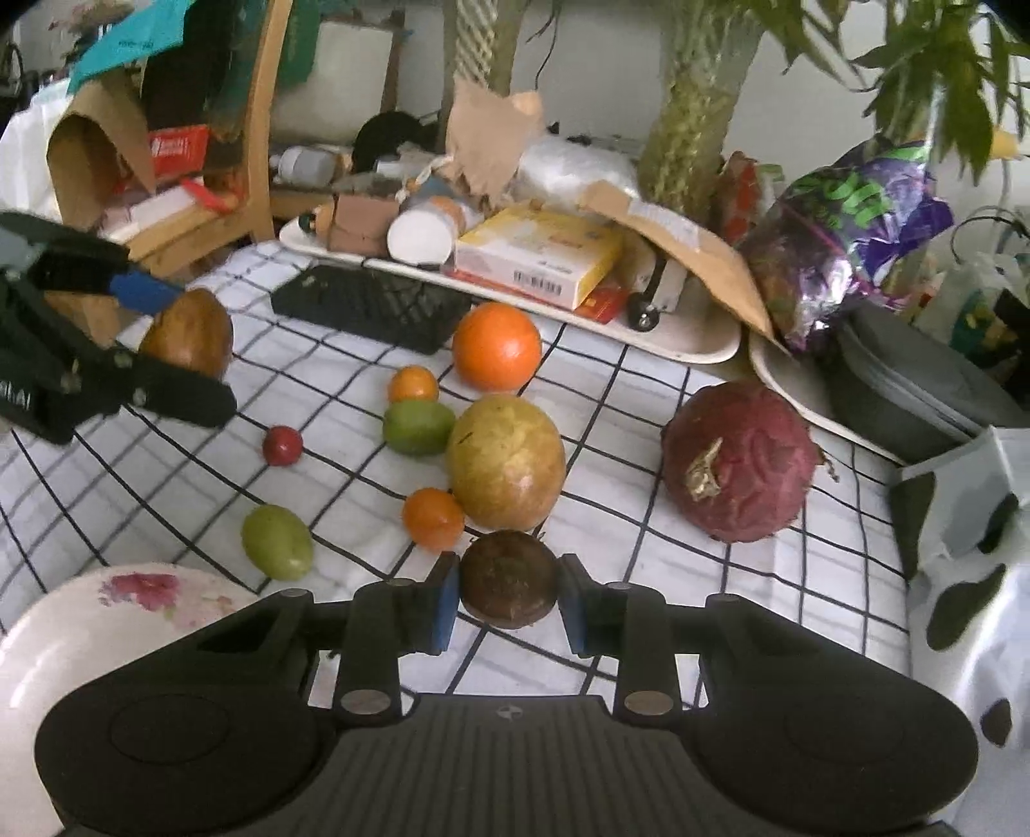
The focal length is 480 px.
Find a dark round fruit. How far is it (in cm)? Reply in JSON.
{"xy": [508, 584], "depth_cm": 12.9}
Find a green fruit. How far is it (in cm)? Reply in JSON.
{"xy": [276, 542], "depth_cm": 17.8}
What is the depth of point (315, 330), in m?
0.318
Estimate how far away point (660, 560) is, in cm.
21.6
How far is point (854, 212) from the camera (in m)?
0.257
